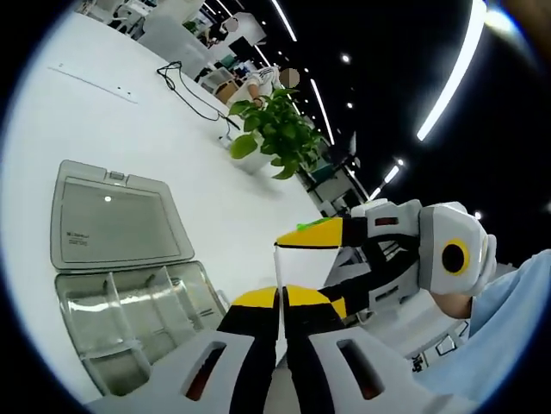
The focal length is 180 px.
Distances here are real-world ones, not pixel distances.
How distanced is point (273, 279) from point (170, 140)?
1.266ft

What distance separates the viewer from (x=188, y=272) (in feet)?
0.568

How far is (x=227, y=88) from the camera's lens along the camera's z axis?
359.1 centimetres

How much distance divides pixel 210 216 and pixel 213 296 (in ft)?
0.598

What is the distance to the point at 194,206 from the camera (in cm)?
29.8

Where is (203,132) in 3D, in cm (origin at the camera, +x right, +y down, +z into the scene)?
(-24.5, -23.6, 51.6)

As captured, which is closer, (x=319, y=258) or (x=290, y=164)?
(x=290, y=164)

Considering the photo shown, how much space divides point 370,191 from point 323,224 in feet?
19.766

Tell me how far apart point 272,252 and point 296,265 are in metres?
0.117

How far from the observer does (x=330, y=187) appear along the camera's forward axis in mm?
5509

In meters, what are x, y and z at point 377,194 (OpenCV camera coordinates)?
(3.141, -0.361, 5.237)

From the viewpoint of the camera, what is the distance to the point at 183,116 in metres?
0.452

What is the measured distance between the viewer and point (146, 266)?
12.8 cm

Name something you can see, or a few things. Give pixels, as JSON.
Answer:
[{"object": "thin clear divider", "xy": [275, 264]}]

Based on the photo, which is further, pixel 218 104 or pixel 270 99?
pixel 218 104

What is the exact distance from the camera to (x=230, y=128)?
79.7cm

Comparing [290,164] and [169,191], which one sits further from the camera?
[290,164]

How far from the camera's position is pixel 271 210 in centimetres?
63.3
